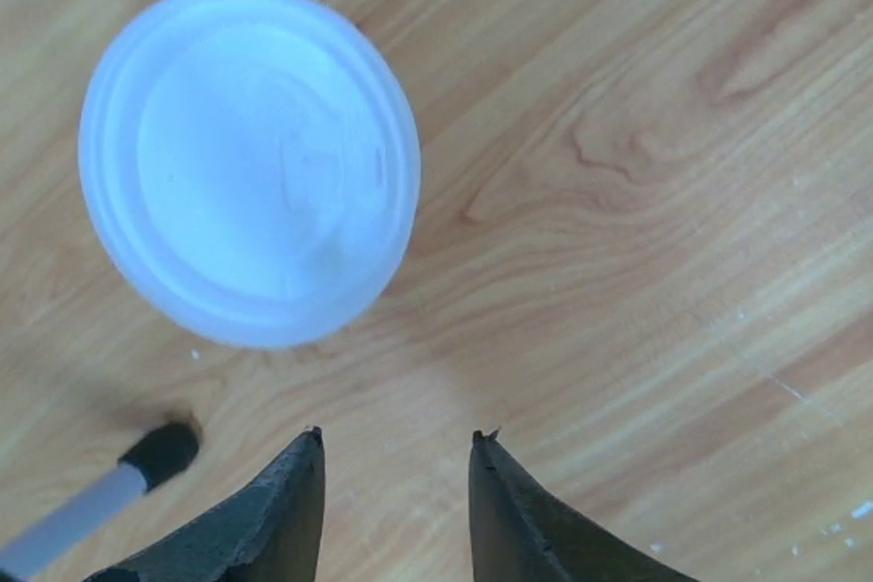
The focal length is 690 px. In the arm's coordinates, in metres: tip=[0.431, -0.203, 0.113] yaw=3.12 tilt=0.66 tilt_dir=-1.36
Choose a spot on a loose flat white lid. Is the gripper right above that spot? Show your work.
Loose flat white lid: at (249, 160)
Going straight down, the gripper lands at: (444, 347)
Error right in the picture ≈ -0.050 m
Error up in the picture ≈ 0.061 m
Picture right, in the arm's axes = (cos(yaw), sin(yaw)) = (cos(3.12), sin(3.12)) = (-1.000, 0.022)
Picture up, in the arm's axes = (-sin(yaw), cos(yaw)) = (-0.022, -1.000)
Move = error right × picture right + error up × picture up = -0.050 × (-1.000, 0.022) + 0.061 × (-0.022, -1.000) = (0.049, -0.062) m
New position = tip + move = (0.431, -0.203) + (0.049, -0.062) = (0.480, -0.265) m
Length of the move = √(0.049² + (-0.062)²) = 0.079 m
Lined up (within 0.02 m)? 0.079 ≥ 0.02, so no
